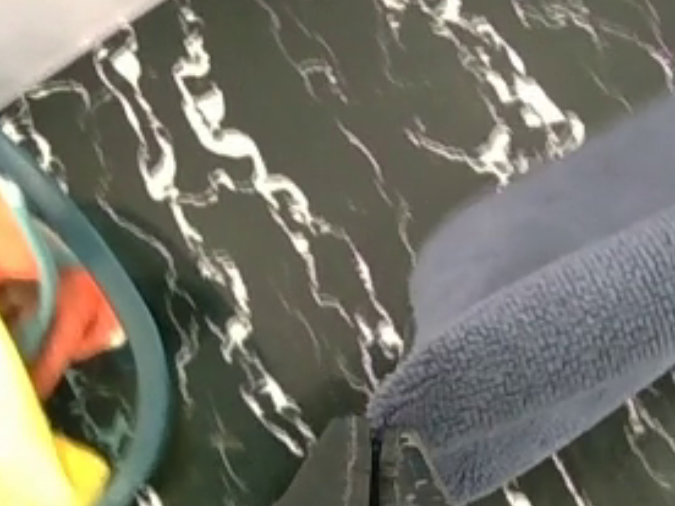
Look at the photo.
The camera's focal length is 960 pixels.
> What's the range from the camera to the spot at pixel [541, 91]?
approximately 0.490 m
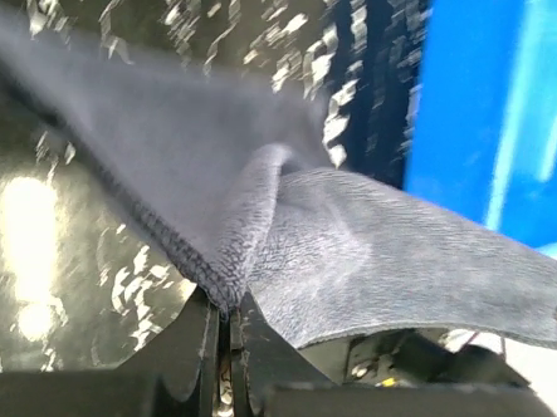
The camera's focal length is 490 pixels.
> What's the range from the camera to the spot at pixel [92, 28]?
approximately 0.328 m
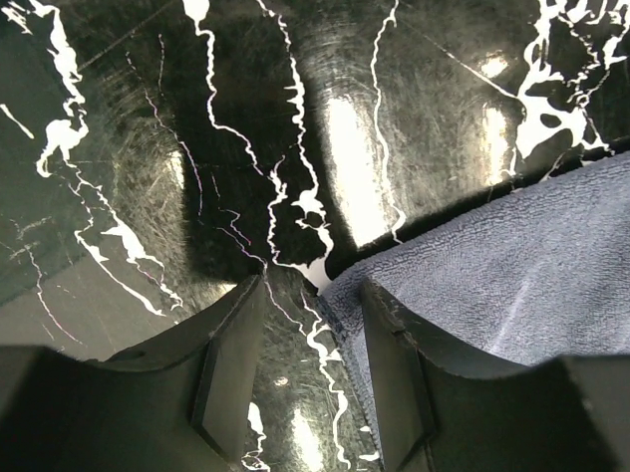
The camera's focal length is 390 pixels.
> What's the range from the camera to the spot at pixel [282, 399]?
approximately 0.182 m
